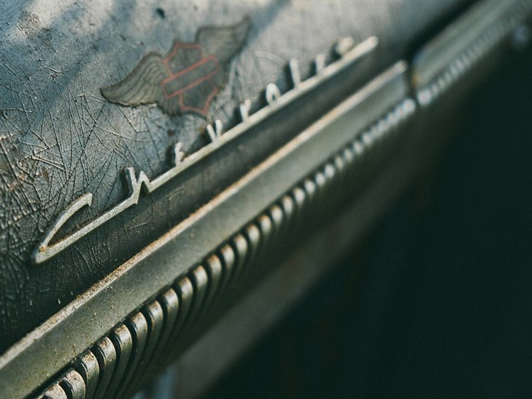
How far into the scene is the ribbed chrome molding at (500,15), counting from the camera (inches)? 30.9 in
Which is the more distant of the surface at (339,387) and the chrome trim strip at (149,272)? the surface at (339,387)
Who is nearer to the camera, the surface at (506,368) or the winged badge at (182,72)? the winged badge at (182,72)
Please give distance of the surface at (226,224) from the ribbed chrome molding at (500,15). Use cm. 35.1 cm
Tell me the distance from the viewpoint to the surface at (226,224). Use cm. 51.6 cm
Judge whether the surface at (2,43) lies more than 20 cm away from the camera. yes
